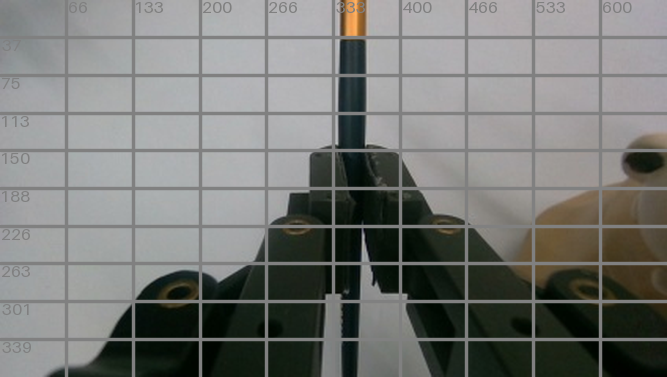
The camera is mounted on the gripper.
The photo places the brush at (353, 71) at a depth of 0.09 m.
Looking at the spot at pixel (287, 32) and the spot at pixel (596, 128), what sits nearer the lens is the spot at pixel (596, 128).
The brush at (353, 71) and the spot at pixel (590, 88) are 0.16 m apart.
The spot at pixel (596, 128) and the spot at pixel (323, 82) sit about 0.15 m from each other.
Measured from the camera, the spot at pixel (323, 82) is 0.21 m away.
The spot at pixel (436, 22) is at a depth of 0.22 m.
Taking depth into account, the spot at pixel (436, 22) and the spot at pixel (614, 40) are 0.10 m apart.
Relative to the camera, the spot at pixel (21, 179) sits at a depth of 0.21 m.
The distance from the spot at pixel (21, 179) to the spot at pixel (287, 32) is 0.19 m.
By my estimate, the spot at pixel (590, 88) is 0.18 m from the camera.
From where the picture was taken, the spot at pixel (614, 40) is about 0.19 m away.
